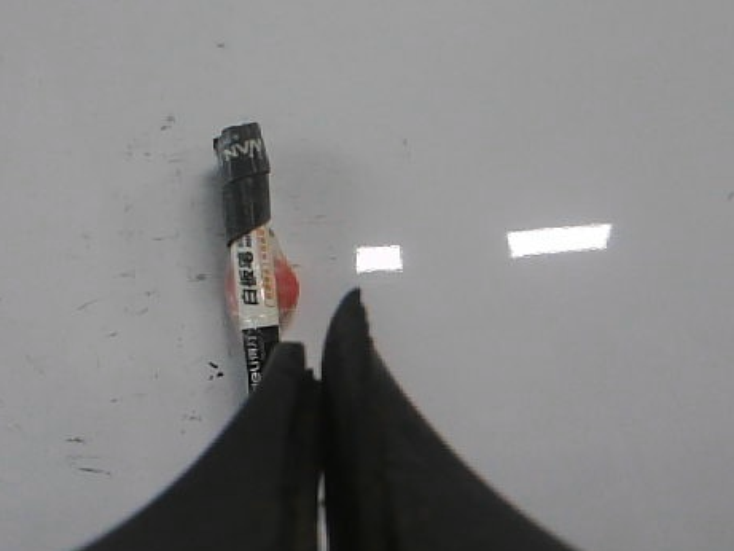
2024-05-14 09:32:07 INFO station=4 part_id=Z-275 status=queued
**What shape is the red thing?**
The red thing looks round.

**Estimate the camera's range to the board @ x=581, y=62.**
Its depth is about 0.344m.

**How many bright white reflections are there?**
Two reflections

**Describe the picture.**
A dark gripper reaches toward a black and white marker lying over a round red object on a shiny, smudged white surface.

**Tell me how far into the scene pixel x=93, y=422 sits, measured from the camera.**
It's 0.319m away.

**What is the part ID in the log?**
Z-275

